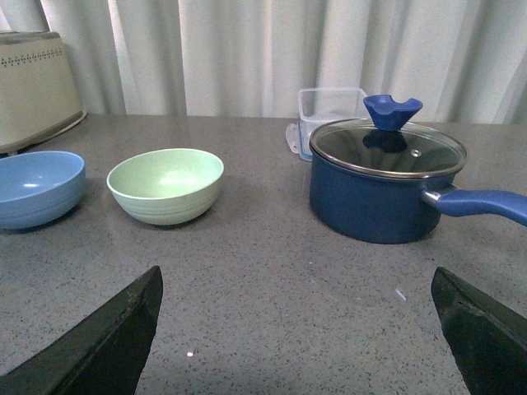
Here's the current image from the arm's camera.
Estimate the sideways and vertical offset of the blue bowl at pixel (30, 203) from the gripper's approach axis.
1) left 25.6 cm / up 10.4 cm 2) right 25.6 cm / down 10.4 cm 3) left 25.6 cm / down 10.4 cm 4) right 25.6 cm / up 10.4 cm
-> 3)
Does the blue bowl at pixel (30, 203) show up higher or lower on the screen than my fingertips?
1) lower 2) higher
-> 2)
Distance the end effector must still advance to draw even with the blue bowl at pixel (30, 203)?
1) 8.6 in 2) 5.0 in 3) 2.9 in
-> 1)
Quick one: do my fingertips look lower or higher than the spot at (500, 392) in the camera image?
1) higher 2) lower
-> 1)
